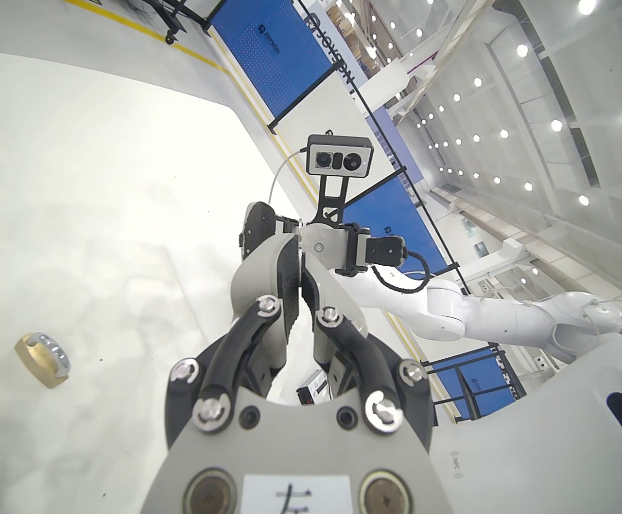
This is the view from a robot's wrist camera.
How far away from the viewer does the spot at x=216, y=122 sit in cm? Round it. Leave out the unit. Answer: 58
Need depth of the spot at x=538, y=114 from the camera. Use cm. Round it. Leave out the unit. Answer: 406
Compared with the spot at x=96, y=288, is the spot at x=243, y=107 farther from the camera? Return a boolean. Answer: true
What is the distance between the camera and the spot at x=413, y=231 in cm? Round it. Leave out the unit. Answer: 308
